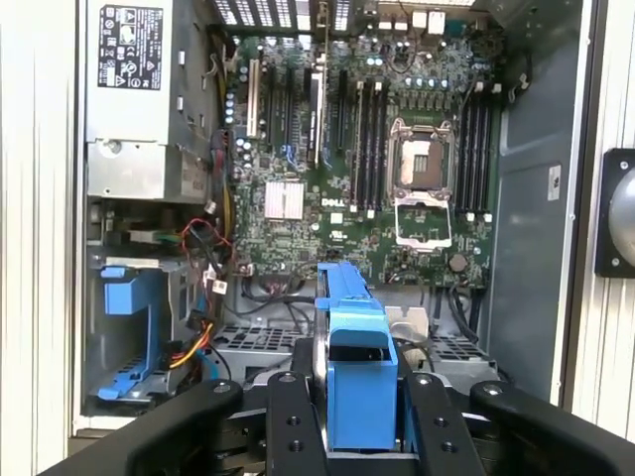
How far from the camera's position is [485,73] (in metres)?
0.447

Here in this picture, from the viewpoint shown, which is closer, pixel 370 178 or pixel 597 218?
pixel 370 178

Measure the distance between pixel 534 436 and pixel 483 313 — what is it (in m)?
0.412

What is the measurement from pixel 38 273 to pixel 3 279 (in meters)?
0.043

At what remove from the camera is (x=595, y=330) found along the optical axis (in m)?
0.493

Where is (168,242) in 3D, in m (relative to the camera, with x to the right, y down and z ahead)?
(-0.152, 0.000, 0.395)

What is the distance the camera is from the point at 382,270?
0.466 m

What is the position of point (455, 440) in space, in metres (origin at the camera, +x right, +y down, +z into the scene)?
(0.030, 0.043, 0.084)

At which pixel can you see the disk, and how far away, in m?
[354, 348], 0.112 m

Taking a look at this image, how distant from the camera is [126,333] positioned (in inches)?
15.56

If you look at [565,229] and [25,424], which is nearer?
[565,229]

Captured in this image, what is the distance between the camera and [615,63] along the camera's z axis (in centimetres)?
47.6

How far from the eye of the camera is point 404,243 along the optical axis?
18.18 inches

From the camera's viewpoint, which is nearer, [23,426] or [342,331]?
[342,331]

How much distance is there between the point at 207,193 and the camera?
0.434m

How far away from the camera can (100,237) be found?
33.8cm

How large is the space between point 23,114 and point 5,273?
0.197 m

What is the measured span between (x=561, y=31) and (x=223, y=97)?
1.111 feet
